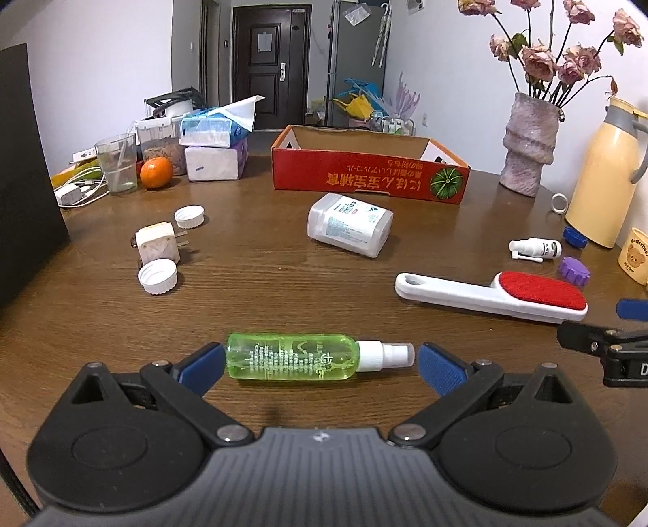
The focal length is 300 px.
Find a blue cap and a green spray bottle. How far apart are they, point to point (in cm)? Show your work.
Blue cap: pixel (572, 236), depth ≈ 40.3 cm
Green spray bottle: pixel (262, 357), depth ≈ 18.8 cm
Gap across the image ≈ 49.7 cm
Depth gap = 40.3 − 18.8 = 21.5 cm
Distance = √(gap across the image² + depth gap²) = √(49.7² + 21.5²) = 54.2 cm
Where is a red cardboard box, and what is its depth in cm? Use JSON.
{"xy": [325, 159], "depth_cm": 44.8}
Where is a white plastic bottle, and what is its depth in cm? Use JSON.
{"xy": [349, 223], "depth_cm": 31.9}
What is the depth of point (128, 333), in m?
0.224
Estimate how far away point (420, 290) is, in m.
0.263
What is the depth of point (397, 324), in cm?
25.6
